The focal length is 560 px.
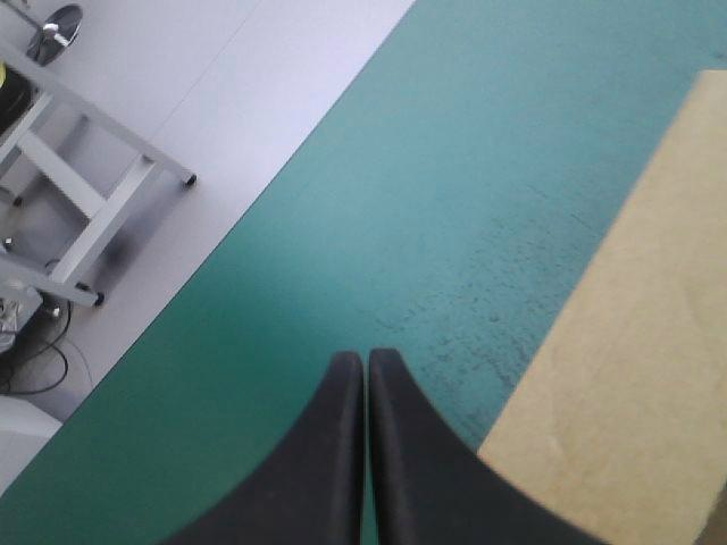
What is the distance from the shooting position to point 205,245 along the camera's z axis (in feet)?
6.609

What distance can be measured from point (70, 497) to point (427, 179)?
1.773 feet

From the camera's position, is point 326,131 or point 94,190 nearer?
point 326,131

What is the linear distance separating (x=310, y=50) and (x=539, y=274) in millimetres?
1881

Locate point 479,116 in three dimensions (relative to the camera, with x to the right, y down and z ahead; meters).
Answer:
(0.130, -0.138, 0.605)

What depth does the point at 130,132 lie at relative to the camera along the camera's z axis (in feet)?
6.274

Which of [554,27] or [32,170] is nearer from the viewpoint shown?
[554,27]

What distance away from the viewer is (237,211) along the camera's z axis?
6.586 feet

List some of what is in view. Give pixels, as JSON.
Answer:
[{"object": "board", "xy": [636, 376]}]

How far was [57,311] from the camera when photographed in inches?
87.73

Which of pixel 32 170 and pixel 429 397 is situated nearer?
pixel 429 397

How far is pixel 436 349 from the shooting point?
1.700ft

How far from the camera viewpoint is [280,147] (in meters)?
2.040

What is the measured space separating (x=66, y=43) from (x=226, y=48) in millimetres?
1254

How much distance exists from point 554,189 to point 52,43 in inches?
134.16

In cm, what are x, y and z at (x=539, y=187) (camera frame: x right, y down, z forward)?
(17.2, -5.4, 53.8)

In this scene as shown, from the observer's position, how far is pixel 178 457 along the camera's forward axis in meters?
0.602

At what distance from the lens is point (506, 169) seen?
22.17 inches
